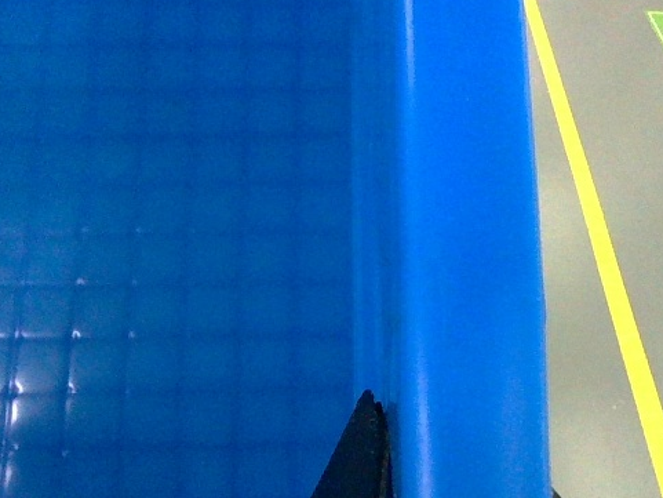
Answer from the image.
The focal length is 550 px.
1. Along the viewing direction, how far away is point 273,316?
about 21.6 cm
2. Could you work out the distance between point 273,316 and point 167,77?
about 11.2 cm
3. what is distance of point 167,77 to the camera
about 24.2 cm
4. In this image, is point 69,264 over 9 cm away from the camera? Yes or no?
yes
